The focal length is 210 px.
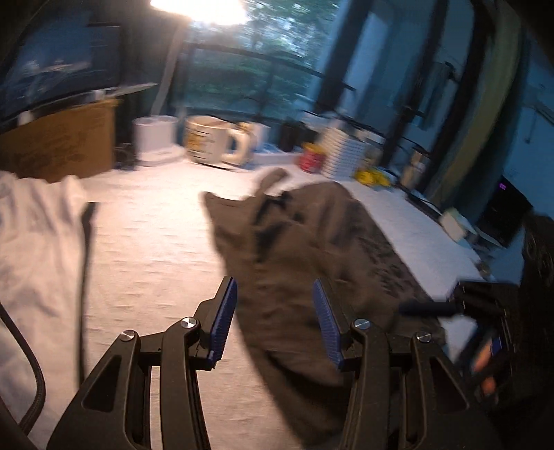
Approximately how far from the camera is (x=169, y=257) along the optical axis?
0.690 feet

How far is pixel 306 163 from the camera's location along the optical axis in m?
0.493

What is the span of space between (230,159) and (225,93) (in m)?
0.192

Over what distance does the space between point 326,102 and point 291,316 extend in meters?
0.598

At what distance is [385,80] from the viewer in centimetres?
54.9

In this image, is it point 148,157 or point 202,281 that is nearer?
point 202,281

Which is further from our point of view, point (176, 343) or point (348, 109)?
point (348, 109)

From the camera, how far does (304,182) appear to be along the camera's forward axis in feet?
1.493

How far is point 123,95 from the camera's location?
22.9 centimetres

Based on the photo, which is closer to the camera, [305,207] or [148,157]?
[305,207]

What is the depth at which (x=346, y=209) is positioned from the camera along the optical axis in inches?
11.84

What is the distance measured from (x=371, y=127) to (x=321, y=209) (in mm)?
391

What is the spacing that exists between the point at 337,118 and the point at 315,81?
0.551ft

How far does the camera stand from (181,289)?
0.188 m

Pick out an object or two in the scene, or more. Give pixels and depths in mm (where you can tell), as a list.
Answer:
- red can (311, 159): 482 mm
- white rack (342, 152): 471 mm
- cardboard box (65, 145)
- white garment (34, 242)
- dark grey-brown garment (311, 249): 231 mm
- white table cover (149, 242): 214 mm

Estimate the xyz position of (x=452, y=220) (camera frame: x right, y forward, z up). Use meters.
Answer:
(0.521, 0.468, 0.024)

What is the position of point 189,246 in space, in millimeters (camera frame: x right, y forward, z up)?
(-99, 231, -21)

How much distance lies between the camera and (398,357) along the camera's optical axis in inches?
2.37
